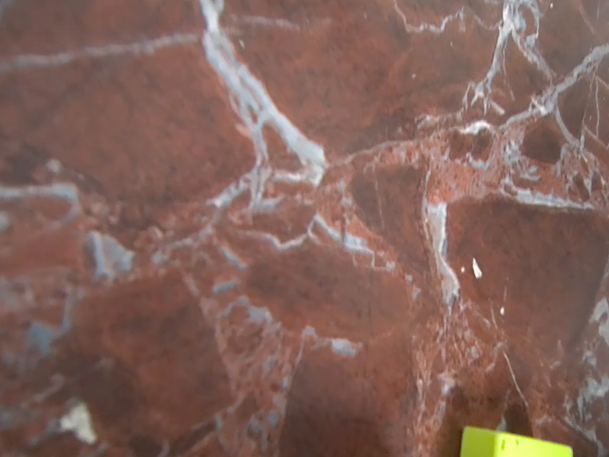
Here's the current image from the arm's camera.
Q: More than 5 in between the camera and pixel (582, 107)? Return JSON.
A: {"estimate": true}
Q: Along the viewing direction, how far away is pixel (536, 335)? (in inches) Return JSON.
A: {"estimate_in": 4.8}
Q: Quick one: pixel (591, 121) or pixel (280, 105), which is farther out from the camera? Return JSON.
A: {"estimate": "pixel (591, 121)"}
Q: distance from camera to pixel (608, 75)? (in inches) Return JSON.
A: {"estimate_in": 7.0}
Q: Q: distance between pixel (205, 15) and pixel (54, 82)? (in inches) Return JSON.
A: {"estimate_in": 1.5}
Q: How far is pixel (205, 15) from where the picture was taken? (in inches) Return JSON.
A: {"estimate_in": 4.5}
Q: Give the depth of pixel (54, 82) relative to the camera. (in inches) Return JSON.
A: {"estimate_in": 3.9}
